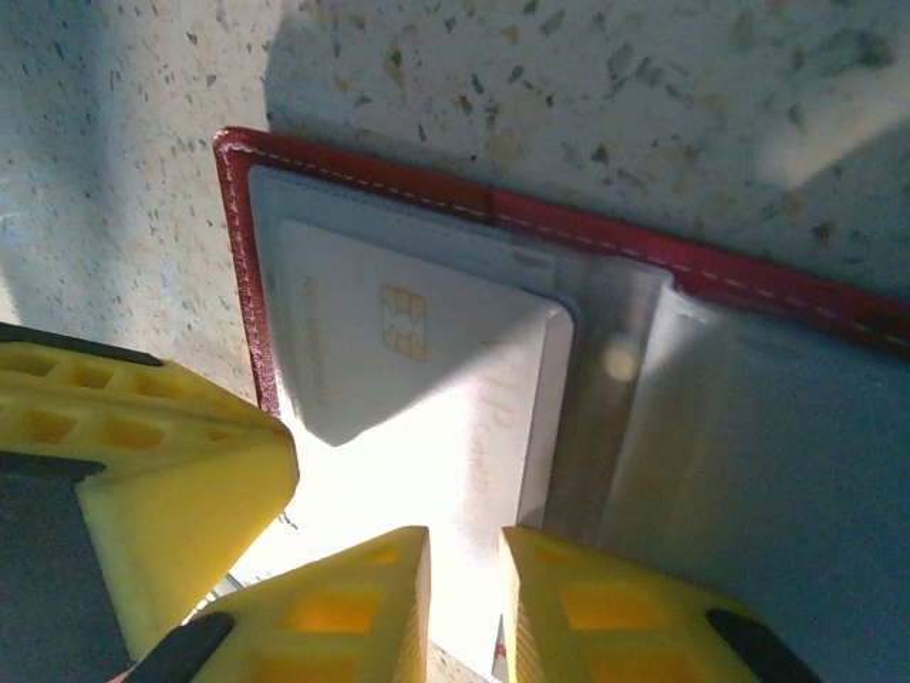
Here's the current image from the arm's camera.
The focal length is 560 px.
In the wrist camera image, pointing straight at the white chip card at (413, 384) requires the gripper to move up.
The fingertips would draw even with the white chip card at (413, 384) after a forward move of 1.0 centimeters.
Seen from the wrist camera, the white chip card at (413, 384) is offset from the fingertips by 0.9 centimeters left.
